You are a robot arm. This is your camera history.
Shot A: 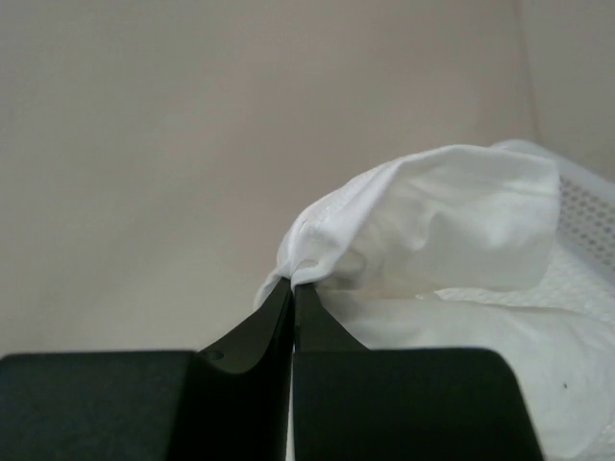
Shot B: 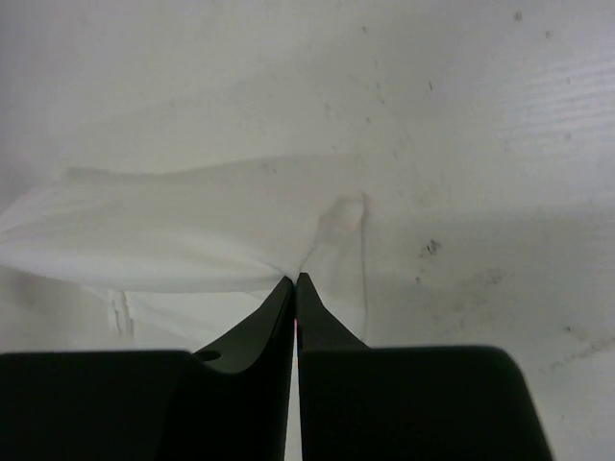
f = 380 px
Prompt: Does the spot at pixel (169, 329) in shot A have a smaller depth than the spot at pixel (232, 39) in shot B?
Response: No.

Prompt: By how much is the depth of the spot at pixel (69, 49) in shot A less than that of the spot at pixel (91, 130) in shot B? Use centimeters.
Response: 6.5 centimetres.

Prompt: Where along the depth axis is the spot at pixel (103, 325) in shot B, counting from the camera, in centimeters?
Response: Around 39.3 centimetres.

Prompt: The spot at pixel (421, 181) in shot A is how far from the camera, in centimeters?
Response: Around 16.1 centimetres.

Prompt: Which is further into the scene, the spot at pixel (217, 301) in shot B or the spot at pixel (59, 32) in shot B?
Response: The spot at pixel (59, 32) in shot B.

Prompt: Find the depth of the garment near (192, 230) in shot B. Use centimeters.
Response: Around 28.8 centimetres.

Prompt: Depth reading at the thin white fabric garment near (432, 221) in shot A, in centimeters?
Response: Around 17.0 centimetres.

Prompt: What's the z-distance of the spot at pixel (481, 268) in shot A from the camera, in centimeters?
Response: Around 18.9 centimetres.

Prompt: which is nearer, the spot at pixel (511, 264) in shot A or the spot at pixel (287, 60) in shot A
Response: The spot at pixel (511, 264) in shot A.

